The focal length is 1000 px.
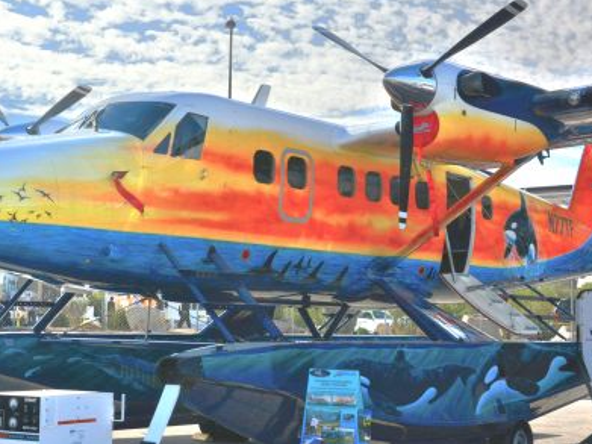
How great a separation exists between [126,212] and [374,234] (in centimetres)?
369

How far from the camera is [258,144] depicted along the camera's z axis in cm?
1125

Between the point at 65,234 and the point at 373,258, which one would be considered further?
the point at 373,258

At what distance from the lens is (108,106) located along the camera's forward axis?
10.7 metres

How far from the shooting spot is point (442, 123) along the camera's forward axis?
440 inches

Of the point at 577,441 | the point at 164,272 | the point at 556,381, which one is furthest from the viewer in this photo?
the point at 577,441

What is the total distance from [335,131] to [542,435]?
6576 millimetres

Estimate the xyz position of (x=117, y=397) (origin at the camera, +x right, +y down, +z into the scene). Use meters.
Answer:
(-2.12, 2.09, 11.87)

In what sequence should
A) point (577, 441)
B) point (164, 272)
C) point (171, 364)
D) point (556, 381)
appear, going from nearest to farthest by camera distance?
point (171, 364), point (164, 272), point (556, 381), point (577, 441)

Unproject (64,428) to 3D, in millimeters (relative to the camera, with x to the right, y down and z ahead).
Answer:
(-1882, 1673, 8104)

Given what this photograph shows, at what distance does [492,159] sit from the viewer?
11.7 m

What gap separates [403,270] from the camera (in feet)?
43.1

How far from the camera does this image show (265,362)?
9154 mm

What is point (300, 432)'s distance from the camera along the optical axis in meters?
9.40

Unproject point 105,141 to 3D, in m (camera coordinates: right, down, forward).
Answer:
(-1.93, -0.81, 10.07)

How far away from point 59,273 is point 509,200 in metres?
7.51

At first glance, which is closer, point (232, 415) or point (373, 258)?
point (232, 415)

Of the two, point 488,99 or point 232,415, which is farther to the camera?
point 488,99

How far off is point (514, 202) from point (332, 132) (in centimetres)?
412

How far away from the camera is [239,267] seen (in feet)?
36.5

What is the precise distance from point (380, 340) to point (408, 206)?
1.81 meters

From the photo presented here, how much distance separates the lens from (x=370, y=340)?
11.7m

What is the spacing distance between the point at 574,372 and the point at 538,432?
380 cm
